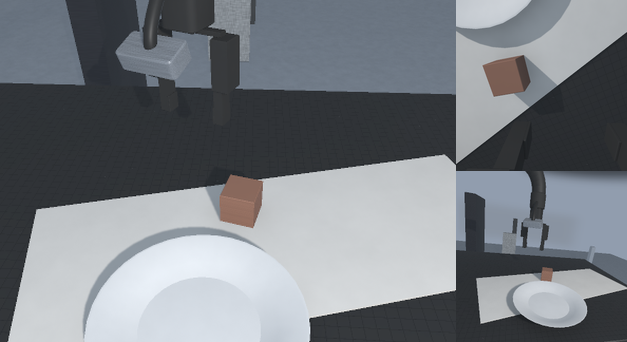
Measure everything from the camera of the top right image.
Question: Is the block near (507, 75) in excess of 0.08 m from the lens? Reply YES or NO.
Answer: YES

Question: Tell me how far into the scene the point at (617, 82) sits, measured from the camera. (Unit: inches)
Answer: 8.8 in

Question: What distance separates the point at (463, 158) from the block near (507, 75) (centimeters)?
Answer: 24.7 cm

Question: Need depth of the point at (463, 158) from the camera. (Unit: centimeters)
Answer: 31.6 cm

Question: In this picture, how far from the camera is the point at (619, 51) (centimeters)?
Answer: 20.8 cm

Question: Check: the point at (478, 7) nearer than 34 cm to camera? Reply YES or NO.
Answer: YES

